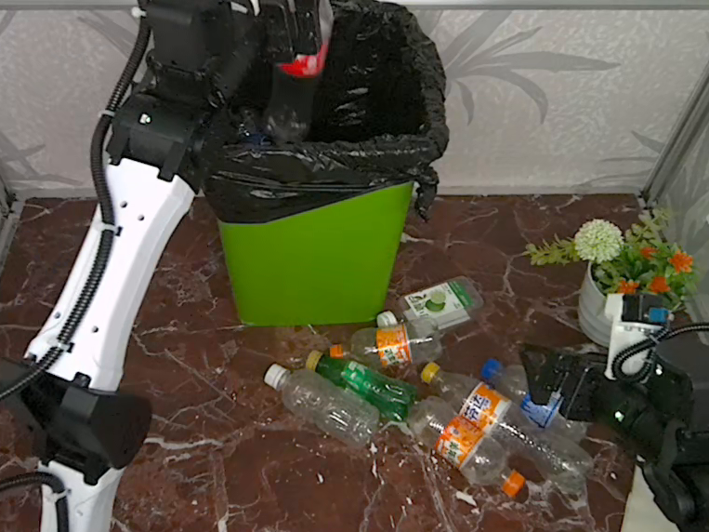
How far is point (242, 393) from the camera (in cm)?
98.8
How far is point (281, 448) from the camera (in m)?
0.933
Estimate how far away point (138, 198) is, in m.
0.545
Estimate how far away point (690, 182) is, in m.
1.196
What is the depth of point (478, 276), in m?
1.128
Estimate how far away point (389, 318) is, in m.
1.020
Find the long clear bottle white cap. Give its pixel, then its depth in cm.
(311, 394), 91.9 cm
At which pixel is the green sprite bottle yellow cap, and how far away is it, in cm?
(392, 396), 91.5 cm
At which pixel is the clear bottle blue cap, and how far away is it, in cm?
(516, 418), 91.8 cm
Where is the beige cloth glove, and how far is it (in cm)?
(646, 529), 85.3 cm
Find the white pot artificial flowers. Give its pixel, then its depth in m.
(639, 261), 0.957 m
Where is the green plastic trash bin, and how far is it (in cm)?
(334, 273), 99.7 cm
